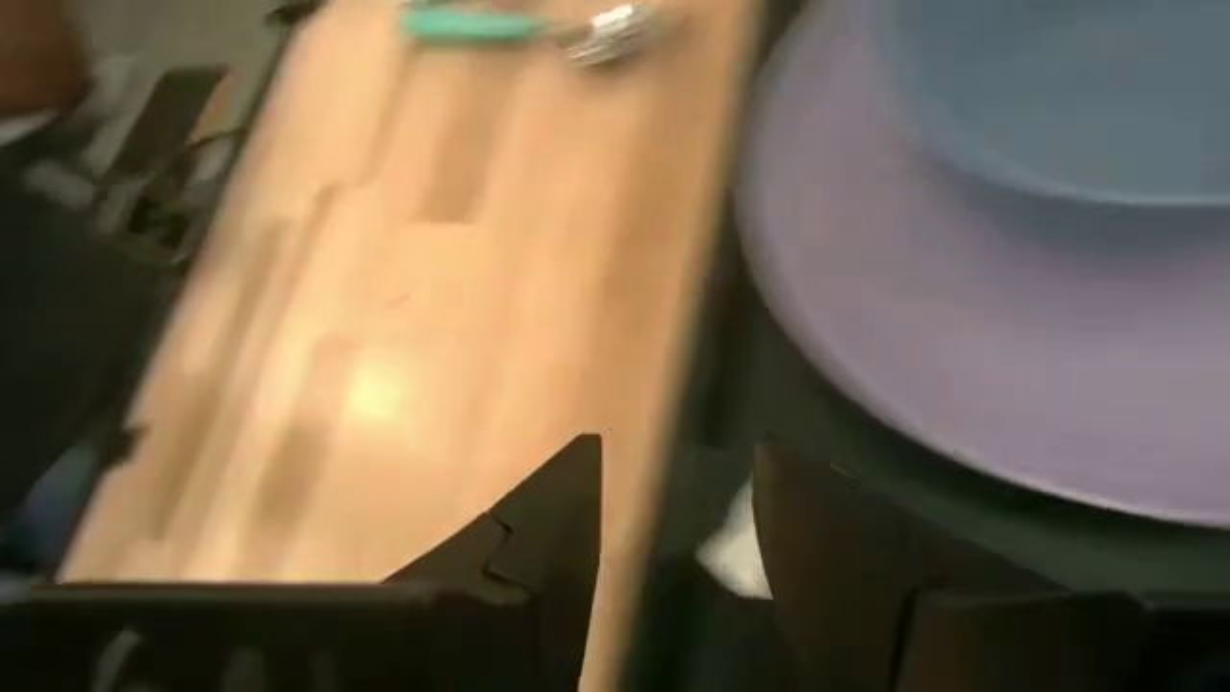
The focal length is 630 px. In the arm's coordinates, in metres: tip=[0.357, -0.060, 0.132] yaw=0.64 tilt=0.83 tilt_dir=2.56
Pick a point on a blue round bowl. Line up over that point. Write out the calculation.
Blue round bowl: at (1065, 93)
Going straight down, the gripper lands at: (779, 541)
Gap right in the picture: about 0.123 m
Gap up in the picture: about 0.153 m
Picture right, in the arm's axes = (cos(yaw), sin(yaw)) = (cos(0.64), sin(0.64)) = (0.802, 0.597)
Picture up, in the arm's axes = (-sin(yaw), cos(yaw)) = (-0.597, 0.802)
Move = gap right * picture right + gap up * picture up = 0.123 * (0.802, 0.597) + 0.153 * (-0.597, 0.802) = (0.007, 0.196) m
New position = tip + move = (0.357, -0.060) + (0.007, 0.196) = (0.364, 0.136) m
Length of the move = sqrt(0.007^2 + 0.196^2) = 0.196 m
Already lined up (within 0.02 m)? 0.196 >= 0.02, so no
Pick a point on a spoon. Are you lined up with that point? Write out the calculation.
Spoon: at (635, 29)
Going straight down, the gripper lands at: (779, 541)
Gap right in the picture: about -0.051 m
Gap up in the picture: about 0.276 m
Picture right, in the arm's axes = (cos(yaw), sin(yaw)) = (cos(0.64), sin(0.64)) = (0.802, 0.597)
Picture up, in the arm's axes = (-sin(yaw), cos(yaw)) = (-0.597, 0.802)
Move = gap right * picture right + gap up * picture up = -0.051 * (0.802, 0.597) + 0.276 * (-0.597, 0.802) = (-0.206, 0.191) m
New position = tip + move = (0.357, -0.060) + (-0.206, 0.191) = (0.151, 0.131) m
Length of the move = sqrt((-0.206)^2 + 0.191^2) = 0.281 m
Lined up (within 0.02 m)? 0.281 >= 0.02, so no
